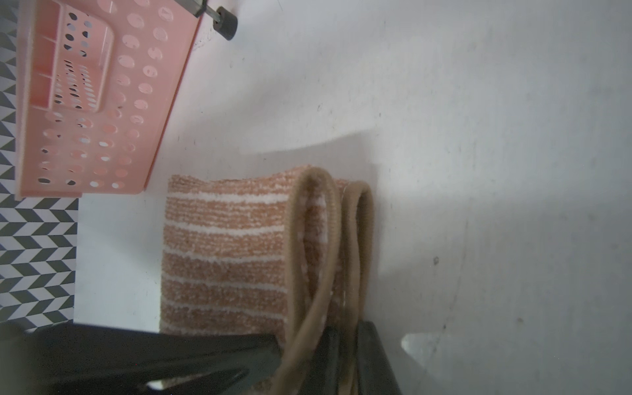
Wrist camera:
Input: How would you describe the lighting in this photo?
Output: Dim, with soft shadows
Input: sideways and vertical correction to aim the gripper at the square dishcloth at (226,253)? Report lengths in cm. Return JSON. Positive means right and down.
Output: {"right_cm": -4.5, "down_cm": -2.4}
Input: wrist camera vertical offset from the gripper axis to the pink basket at (86,102)
Report lengths in cm. Return JSON. Count down as positive.
Output: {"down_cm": -7.6}
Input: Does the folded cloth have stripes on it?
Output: Yes, the cloth has pale stripes running across it.
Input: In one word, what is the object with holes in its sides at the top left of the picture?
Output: Basket
